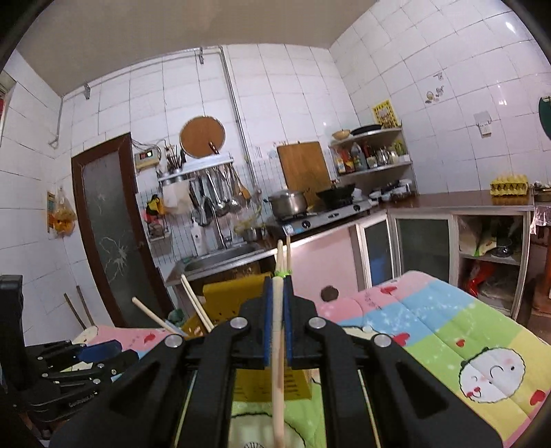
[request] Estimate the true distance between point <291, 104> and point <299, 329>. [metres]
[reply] ~2.07 meters
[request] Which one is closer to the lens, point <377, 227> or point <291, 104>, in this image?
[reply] The closer one is point <377, 227>.
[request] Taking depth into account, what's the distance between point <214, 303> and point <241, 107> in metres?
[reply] Straight line: 1.76 meters.
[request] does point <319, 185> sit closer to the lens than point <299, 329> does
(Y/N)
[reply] N
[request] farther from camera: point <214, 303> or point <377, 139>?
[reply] Point <377, 139>, by depth.
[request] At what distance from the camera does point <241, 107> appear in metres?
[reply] Close to 1.61 meters.
